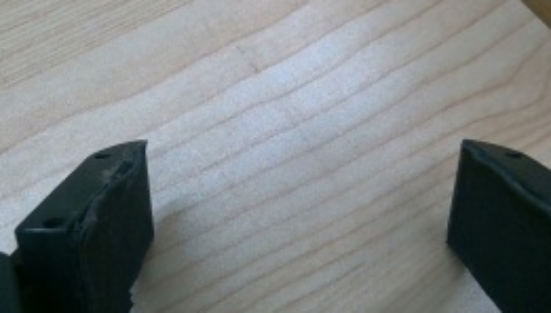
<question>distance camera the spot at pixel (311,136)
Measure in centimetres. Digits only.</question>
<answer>11.4</answer>
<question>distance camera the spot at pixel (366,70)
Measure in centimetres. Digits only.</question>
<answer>12.2</answer>
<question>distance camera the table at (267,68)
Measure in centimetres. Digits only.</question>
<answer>12.2</answer>
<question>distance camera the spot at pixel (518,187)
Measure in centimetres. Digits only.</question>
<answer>7.4</answer>
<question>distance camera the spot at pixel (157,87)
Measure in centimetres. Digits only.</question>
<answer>12.0</answer>
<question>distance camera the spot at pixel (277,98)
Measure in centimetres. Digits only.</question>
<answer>11.9</answer>
